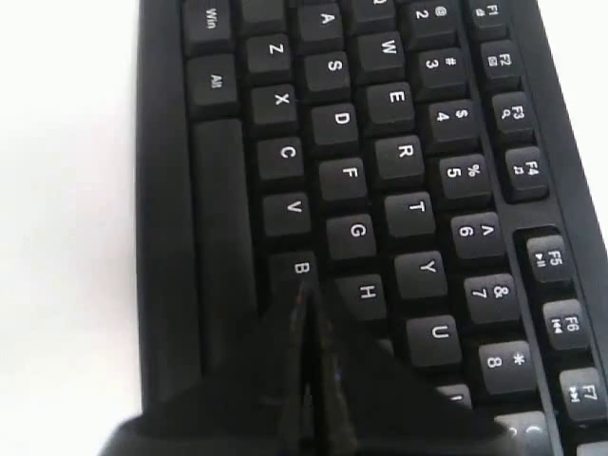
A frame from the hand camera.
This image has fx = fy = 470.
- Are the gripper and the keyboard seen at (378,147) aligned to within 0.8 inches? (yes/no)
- no
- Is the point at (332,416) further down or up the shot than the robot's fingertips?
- down
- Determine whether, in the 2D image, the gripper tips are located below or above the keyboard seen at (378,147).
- below
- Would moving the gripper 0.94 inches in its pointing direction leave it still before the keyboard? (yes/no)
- yes
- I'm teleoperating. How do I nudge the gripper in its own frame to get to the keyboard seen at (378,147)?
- 0.9 inches to the right, 1.5 inches up, 1.9 inches forward
